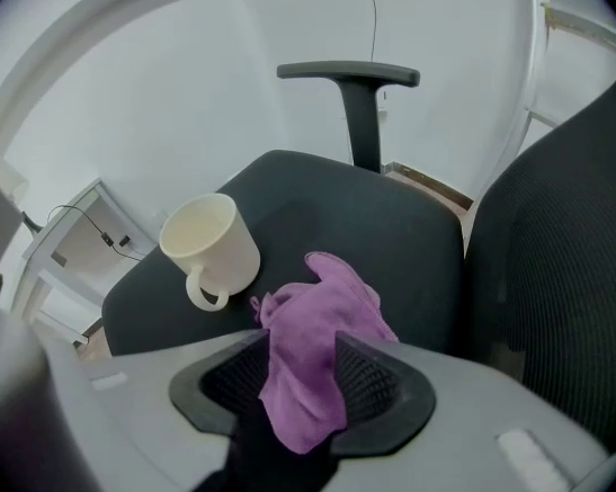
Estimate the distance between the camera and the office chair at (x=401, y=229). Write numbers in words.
twenty-one centimetres

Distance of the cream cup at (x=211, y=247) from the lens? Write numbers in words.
thirteen centimetres

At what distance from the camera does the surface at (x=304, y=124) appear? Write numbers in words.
eighty centimetres

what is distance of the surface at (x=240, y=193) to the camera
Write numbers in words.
thirty-one centimetres

